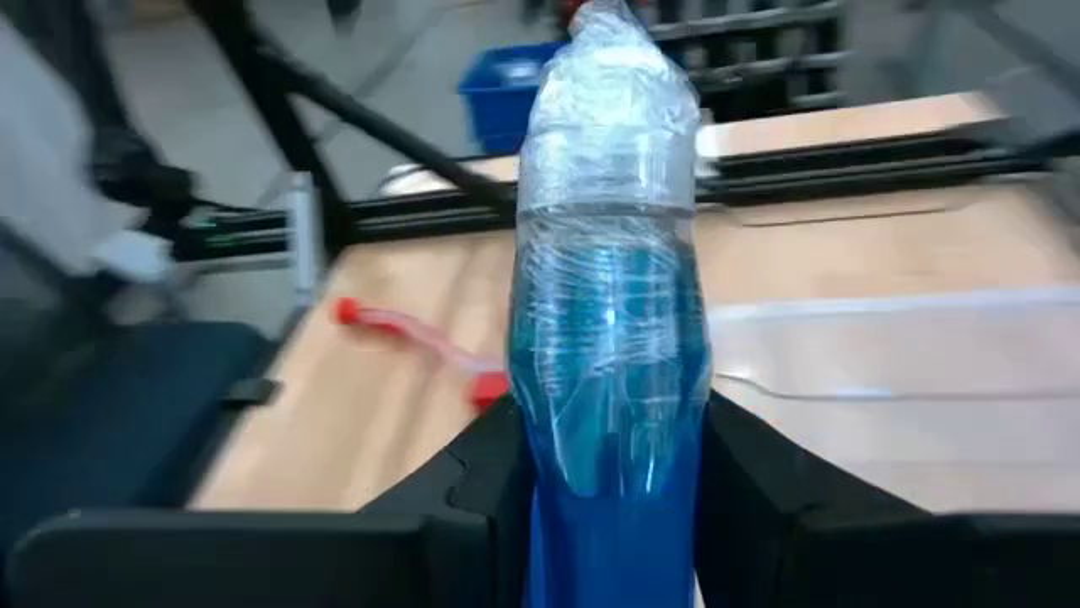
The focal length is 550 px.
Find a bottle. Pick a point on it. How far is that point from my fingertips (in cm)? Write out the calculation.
Where the fingertips would meet: pixel (595, 399), depth ≈ 10.9 cm
Bottle: pixel (610, 362), depth ≈ 7.6 cm
Forward = object depth − fingertip depth = 7.6 − 10.9 = -3.3 cm
Right of the fingertips ≈ -0.1 cm
Down from the fingertips ≈ -1.1 cm
Total distance = √(forward² + right² + down²) = √((-3.3)² + (-0.1)² + (-1.1)²) = 3.5 cm
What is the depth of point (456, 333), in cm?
53.0
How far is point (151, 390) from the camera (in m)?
0.992
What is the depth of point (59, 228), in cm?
191.6
